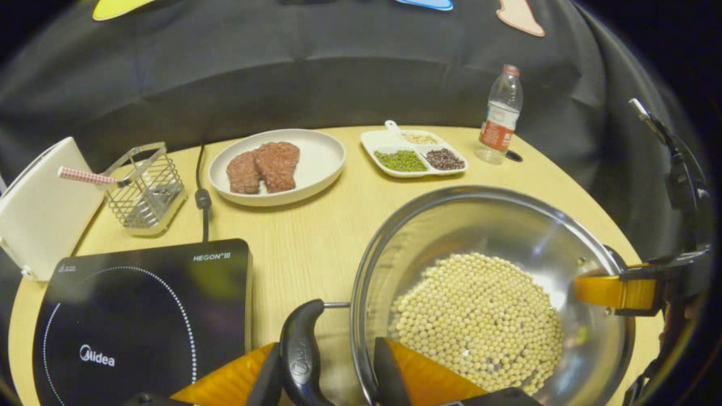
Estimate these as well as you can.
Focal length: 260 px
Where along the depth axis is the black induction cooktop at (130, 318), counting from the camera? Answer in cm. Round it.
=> 13
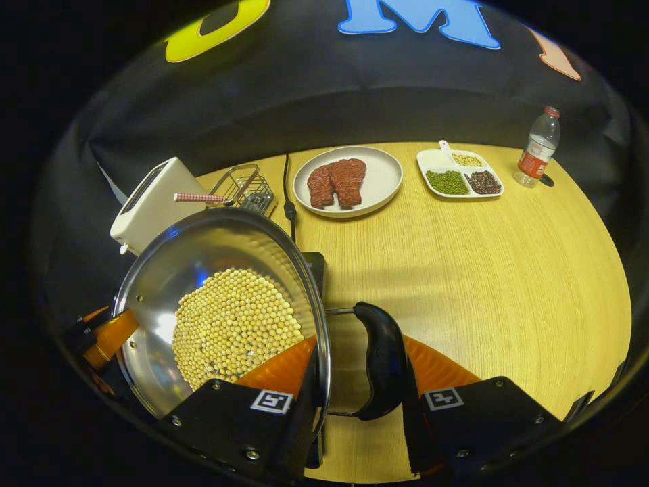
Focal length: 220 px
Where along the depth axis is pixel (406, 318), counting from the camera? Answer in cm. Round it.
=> 24
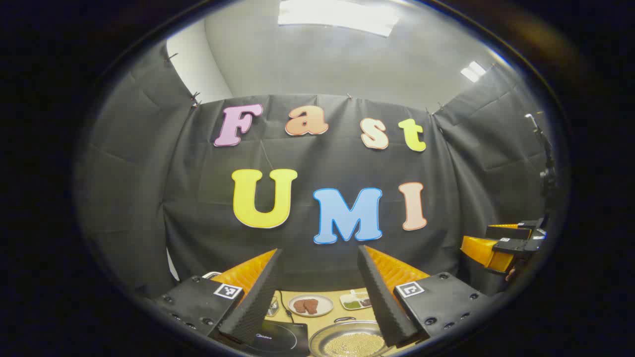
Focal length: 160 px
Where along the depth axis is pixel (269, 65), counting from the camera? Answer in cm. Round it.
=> 184
